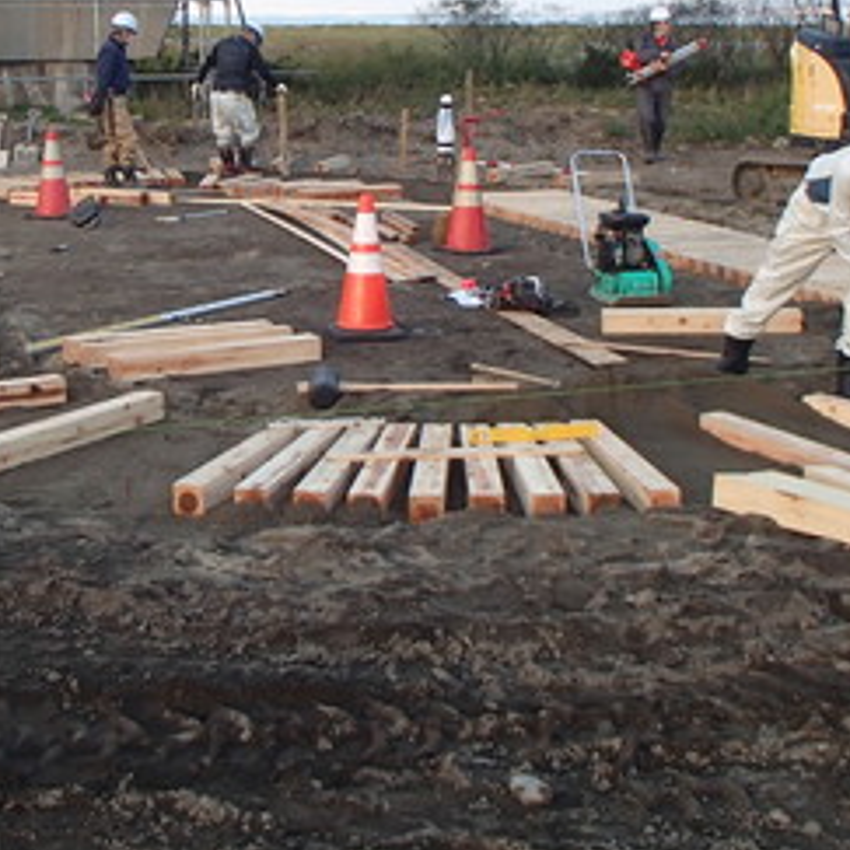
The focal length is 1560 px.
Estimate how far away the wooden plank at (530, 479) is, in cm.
632.4
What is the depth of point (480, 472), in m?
6.344
